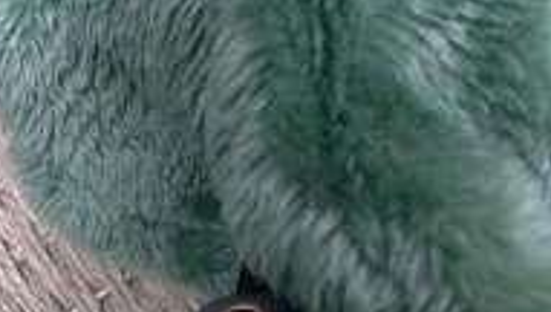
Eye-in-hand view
(1) Please compute the straight-line distance between pixel (79, 70) and the fuzzy green plush toy at pixel (402, 93). (Unit: centimeters) No need to be exact. Tell me briefly.
Solution: I'd say 5 cm.
(2) Please compute the straight-line distance between pixel (497, 195) and pixel (422, 238). (Unit: centimeters) No need to be exact. Tell me briefly.
Solution: I'd say 1 cm.
(3) Please compute the straight-line distance between pixel (76, 39) and pixel (457, 206). (Unit: centimeters) No need to be exact. Tell me briefly.
Solution: I'd say 6 cm.
(4) Please compute the straight-line distance between pixel (388, 39) and pixel (532, 151). (Unit: centimeters) No need to be exact. Tell me briefly.
Solution: I'd say 2 cm.
(5) What distance separates the fuzzy green plush toy at pixel (402, 93) from the camera? (Unit: centimeters) No need to be exact. Tell me briefly.
Solution: I'd say 7 cm.
